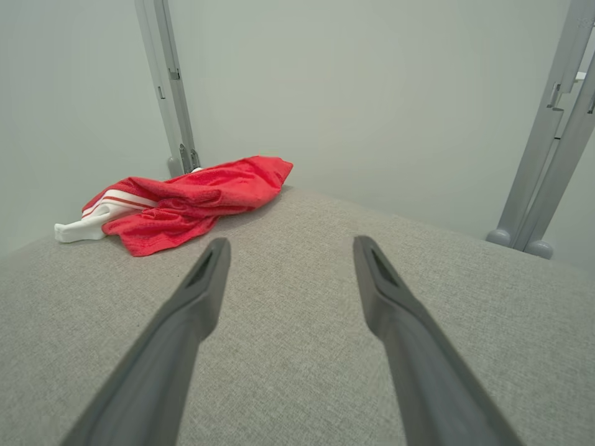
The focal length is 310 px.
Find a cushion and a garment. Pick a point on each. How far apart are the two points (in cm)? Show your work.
Cushion: pixel (439, 297), depth ≈ 26.0 cm
Garment: pixel (191, 197), depth ≈ 34.4 cm
Difference across the image ≈ 25.1 cm
Depth difference = 34.4 − 26.0 = 8.4 cm
Distance = √(difference across the image² + depth difference²) = √(25.1² + 8.4²) = 26.5 cm
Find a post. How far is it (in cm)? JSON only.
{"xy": [586, 22], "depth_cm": 39.8}
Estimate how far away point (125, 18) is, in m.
0.812
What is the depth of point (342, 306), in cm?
25.6
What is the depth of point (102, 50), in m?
0.788
